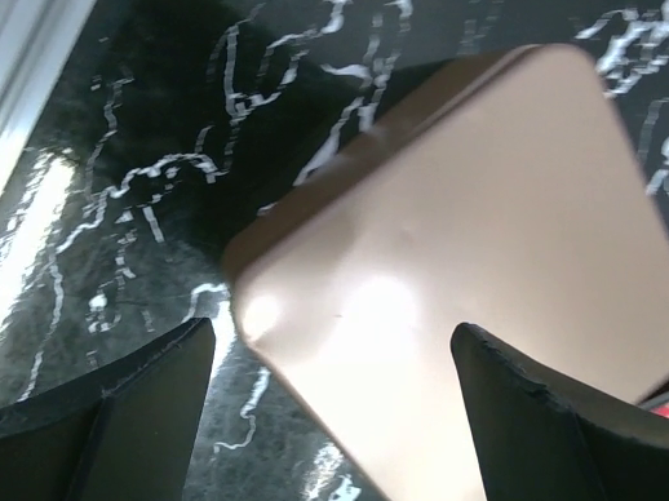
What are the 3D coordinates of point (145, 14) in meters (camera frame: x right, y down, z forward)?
(-0.079, -0.099, 0.213)

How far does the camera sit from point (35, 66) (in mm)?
206

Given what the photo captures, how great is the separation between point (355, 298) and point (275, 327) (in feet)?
0.109

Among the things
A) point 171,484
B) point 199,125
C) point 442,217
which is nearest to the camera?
point 171,484

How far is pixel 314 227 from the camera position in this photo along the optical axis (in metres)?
0.191

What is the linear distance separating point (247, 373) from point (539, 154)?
0.588ft

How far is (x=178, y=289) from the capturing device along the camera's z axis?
0.245 m

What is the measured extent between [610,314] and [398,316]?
115mm

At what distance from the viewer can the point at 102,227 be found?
22.6cm

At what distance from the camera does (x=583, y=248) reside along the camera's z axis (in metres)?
0.229

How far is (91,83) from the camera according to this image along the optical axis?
0.212 metres

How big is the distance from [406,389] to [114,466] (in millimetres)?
149

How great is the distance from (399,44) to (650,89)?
0.590 feet

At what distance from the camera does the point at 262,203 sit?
249 mm

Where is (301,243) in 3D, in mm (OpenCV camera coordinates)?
(-12, -3, 190)

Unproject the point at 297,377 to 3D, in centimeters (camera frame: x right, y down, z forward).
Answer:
(-1.5, 5.0, 19.8)

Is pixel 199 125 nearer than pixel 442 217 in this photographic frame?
No

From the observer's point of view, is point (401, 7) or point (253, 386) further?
point (253, 386)

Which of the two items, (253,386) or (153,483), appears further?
(253,386)

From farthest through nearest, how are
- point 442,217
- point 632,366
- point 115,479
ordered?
point 632,366 > point 442,217 > point 115,479

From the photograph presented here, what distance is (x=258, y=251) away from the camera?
0.661ft

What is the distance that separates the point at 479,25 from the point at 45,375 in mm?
277

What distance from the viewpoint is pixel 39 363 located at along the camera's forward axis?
230 millimetres
